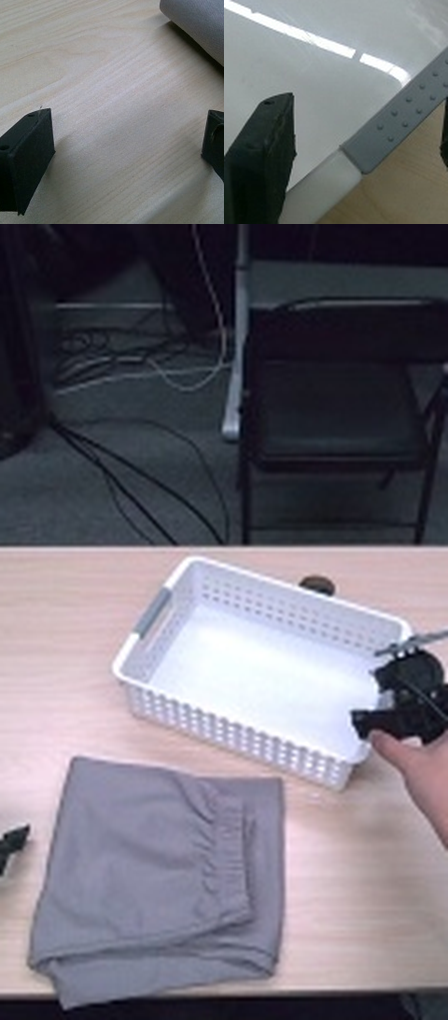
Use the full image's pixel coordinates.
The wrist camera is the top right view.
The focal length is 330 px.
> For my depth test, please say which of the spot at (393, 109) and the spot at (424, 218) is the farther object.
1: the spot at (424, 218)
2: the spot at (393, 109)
1
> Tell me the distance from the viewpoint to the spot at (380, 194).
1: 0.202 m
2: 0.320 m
1
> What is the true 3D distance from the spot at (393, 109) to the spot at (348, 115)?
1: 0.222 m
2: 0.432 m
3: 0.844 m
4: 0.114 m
4
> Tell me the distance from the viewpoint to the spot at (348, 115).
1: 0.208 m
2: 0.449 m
1
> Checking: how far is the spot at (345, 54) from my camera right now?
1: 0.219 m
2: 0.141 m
1
